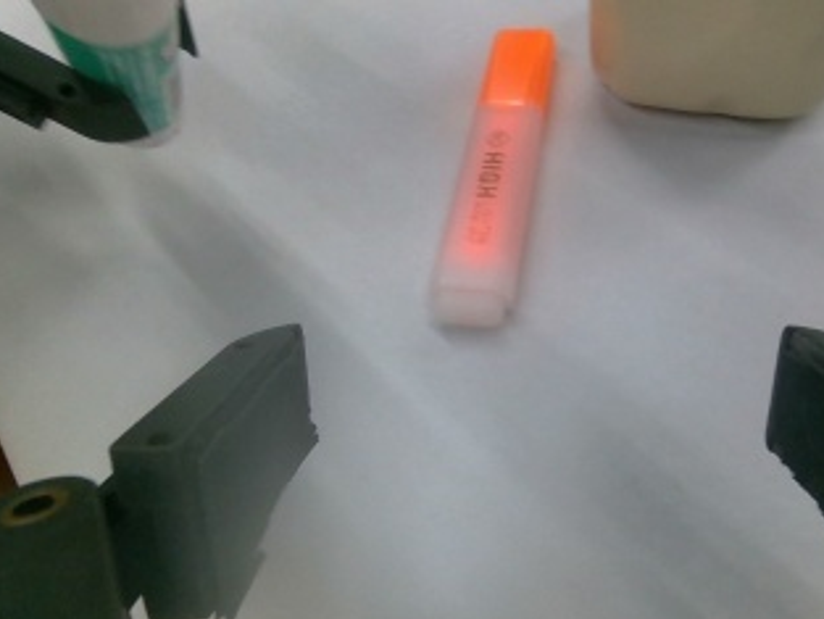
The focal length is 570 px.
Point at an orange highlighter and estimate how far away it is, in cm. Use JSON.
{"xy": [477, 269], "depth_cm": 16.6}
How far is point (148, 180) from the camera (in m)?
0.22
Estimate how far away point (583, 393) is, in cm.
16.0
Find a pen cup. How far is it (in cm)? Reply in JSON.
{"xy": [735, 59], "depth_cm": 16.6}
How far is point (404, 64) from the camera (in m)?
0.23
